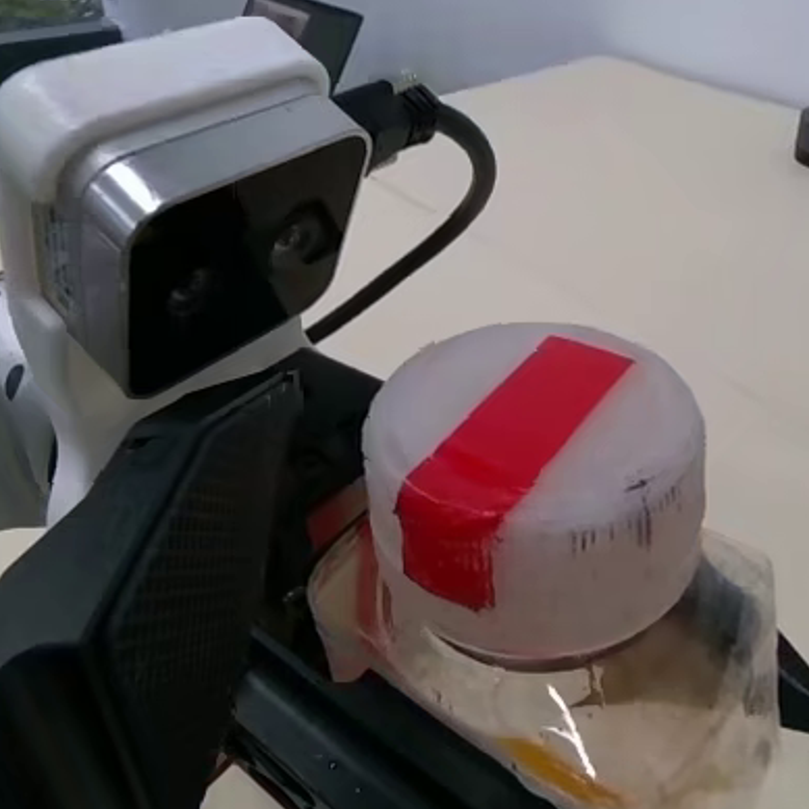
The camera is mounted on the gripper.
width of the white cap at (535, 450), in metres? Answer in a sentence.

The white cap at (535, 450) is roughly 0.038 metres across.

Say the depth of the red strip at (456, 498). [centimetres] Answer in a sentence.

The range from the camera to the red strip at (456, 498) is 8.3 centimetres.

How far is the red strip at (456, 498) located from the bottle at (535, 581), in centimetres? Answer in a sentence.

The straight-line distance between the red strip at (456, 498) and the bottle at (535, 581) is 1.1 centimetres.

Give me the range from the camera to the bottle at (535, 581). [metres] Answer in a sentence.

From the viewpoint of this photo, the bottle at (535, 581) is 0.082 metres away.

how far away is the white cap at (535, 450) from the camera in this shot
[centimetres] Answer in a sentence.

In this image, the depth of the white cap at (535, 450) is roughly 8.7 centimetres.

